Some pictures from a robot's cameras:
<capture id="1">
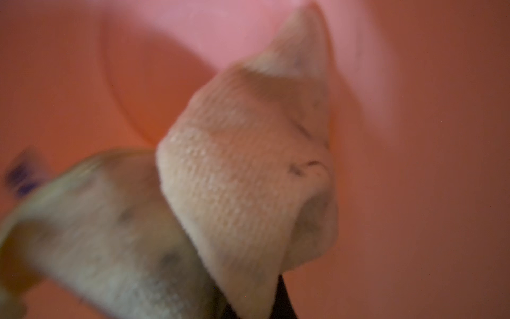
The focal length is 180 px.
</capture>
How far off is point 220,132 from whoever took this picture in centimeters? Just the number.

6.5

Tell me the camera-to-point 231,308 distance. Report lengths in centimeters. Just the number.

6.3

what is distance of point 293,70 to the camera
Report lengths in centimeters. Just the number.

7.8

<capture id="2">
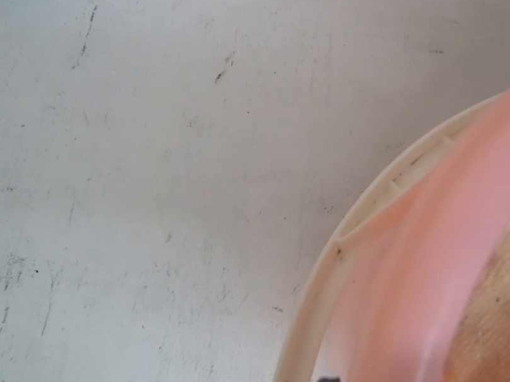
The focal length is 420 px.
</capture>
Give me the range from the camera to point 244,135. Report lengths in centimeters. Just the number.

29.8

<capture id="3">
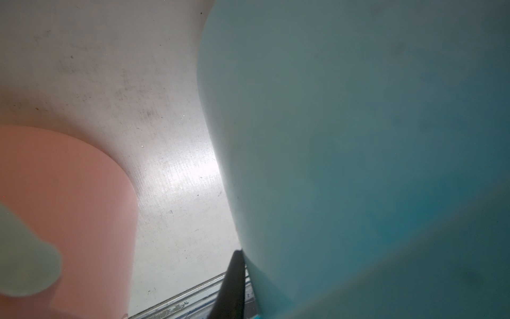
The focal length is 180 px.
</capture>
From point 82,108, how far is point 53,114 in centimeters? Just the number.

2.5

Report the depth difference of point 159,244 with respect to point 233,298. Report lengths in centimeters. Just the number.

21.1

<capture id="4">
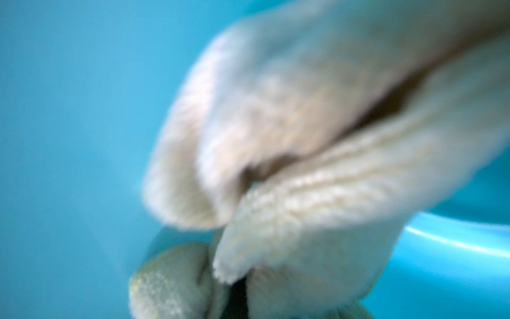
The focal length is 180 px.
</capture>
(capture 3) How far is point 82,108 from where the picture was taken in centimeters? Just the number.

17.6

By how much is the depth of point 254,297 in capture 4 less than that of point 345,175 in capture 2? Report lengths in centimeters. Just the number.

21.9

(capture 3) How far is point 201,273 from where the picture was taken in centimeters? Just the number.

33.6

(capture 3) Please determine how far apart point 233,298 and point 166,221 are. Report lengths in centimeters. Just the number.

23.7

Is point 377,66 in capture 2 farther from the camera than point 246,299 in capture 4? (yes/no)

yes

